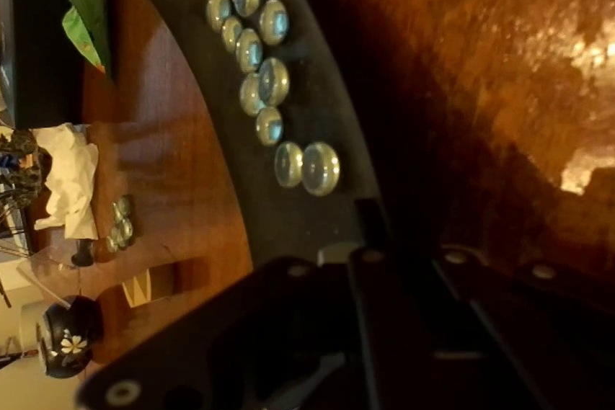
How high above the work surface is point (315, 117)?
Its height is 32 mm.
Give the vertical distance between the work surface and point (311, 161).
It's 37 mm up.
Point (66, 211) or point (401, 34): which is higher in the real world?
It's point (66, 211).
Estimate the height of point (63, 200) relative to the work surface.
It's 25 mm up.
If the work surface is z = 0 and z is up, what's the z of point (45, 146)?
Its height is 28 mm.
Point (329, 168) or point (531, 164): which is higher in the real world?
Point (329, 168) is higher.
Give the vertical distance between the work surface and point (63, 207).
It's 25 mm up.
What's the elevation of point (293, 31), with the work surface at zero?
It's 30 mm up.
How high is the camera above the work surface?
It's 146 mm up.
